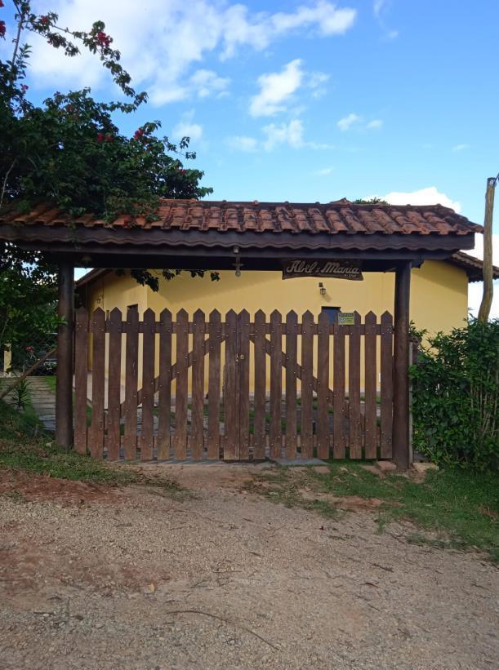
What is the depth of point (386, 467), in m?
5.900
